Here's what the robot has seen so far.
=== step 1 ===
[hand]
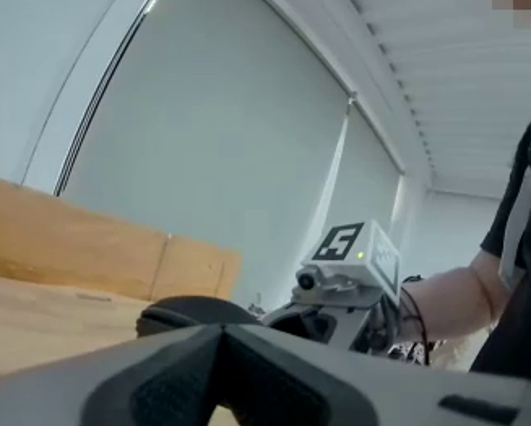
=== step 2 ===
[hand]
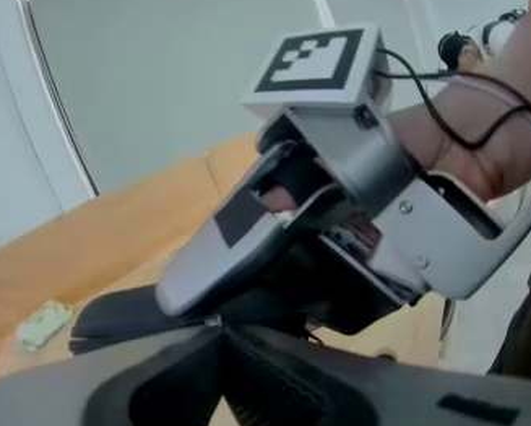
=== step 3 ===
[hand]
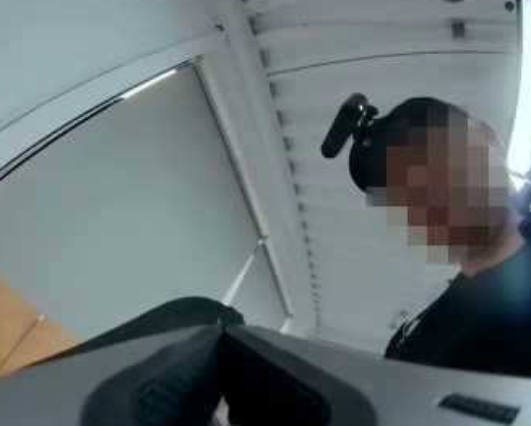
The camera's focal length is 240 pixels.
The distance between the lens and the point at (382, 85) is 1.562 m.
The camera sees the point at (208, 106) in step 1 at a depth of 1.121 m.
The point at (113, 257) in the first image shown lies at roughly 0.704 m from the camera.
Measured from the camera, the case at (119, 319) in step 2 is 0.121 m away.
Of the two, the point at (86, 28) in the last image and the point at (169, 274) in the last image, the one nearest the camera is the point at (86, 28) in the last image.
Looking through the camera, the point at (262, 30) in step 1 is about 1.330 m away.
